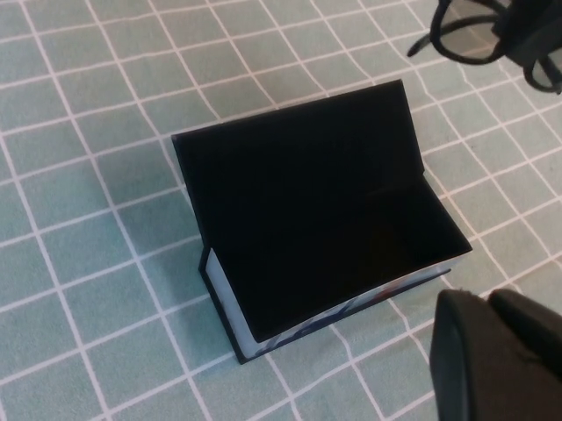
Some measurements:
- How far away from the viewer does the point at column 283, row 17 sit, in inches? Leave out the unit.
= 18.6
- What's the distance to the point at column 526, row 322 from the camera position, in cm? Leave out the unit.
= 9.4
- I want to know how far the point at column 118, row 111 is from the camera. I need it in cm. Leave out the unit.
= 39.0
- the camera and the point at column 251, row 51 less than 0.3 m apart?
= No.
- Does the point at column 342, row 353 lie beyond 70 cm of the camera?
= No.
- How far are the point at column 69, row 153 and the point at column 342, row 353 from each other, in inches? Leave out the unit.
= 8.9
